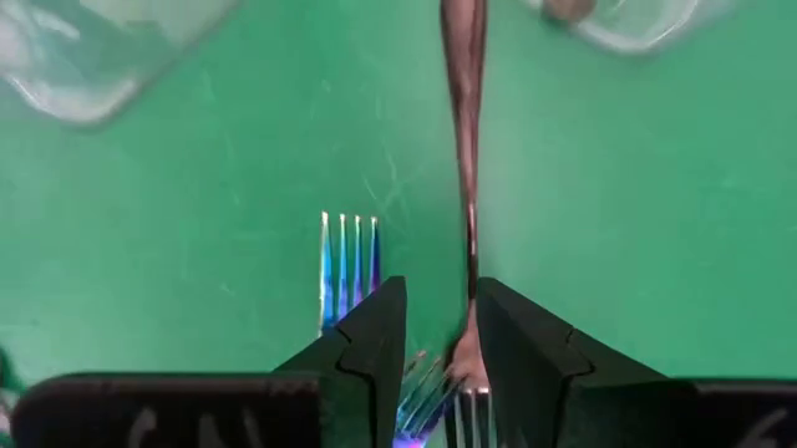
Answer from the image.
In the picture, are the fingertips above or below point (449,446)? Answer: The fingertips appear above point (449,446) in the picture.
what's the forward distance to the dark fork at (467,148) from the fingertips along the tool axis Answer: 8.5 cm or so.
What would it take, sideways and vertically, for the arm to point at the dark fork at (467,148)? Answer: Approximately 1.9 cm right and 2.5 cm up.
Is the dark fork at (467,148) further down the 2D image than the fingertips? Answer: No.
